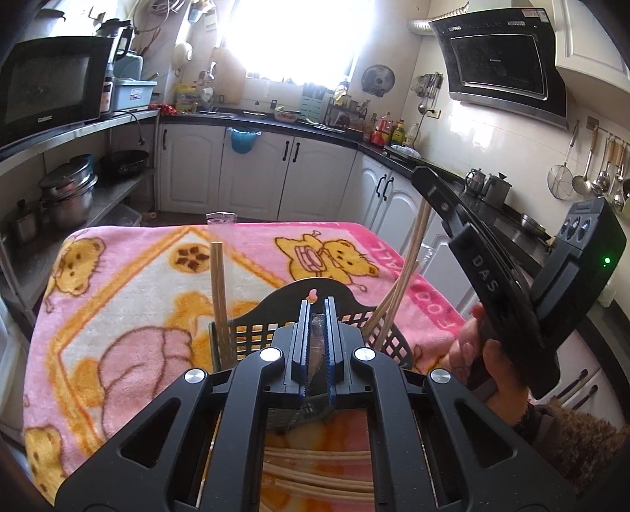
Question: Guess how far the pink bear-print blanket at column 129, row 283 is from the lens. (in m)
Answer: The depth is 0.32 meters.

